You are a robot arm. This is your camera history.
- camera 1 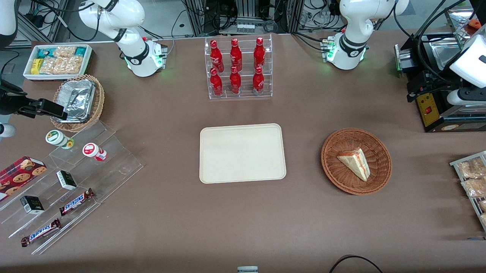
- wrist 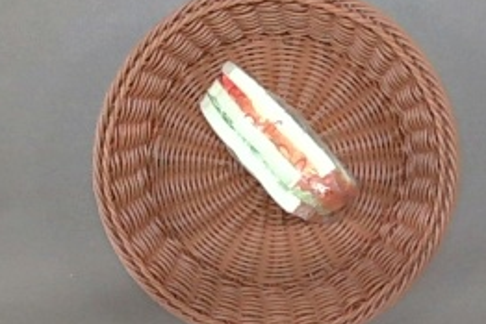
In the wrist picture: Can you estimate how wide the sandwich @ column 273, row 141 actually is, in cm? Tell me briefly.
The width of the sandwich @ column 273, row 141 is 5.3 cm.
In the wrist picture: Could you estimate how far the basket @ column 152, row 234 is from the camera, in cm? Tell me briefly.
Seen from the camera, the basket @ column 152, row 234 lies at a depth of 62.0 cm.
